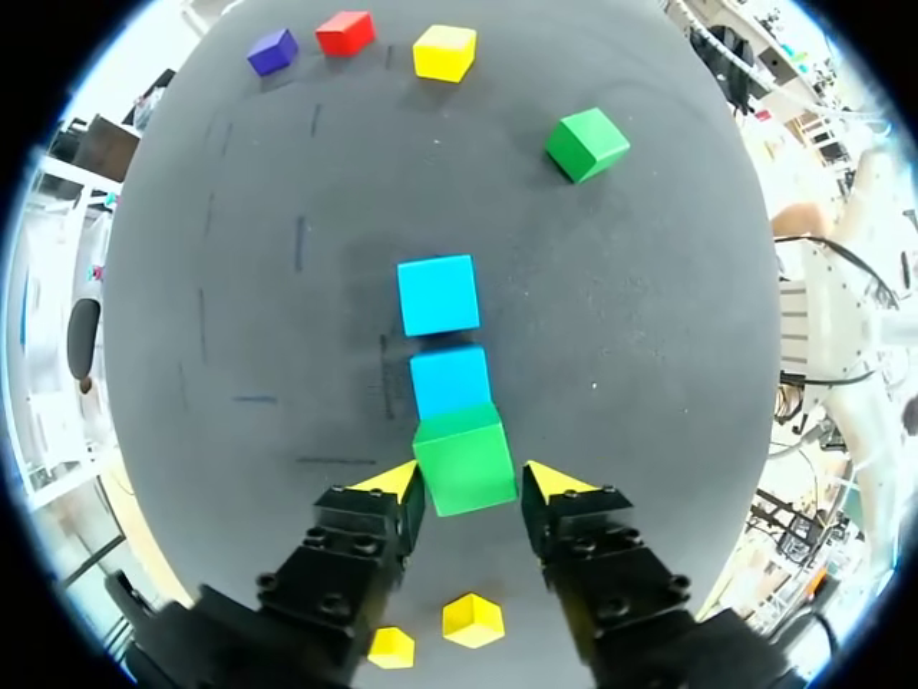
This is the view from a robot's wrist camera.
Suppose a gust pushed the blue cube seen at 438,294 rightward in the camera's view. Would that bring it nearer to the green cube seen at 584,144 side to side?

yes

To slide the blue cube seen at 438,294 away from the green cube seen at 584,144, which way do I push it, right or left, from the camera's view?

left

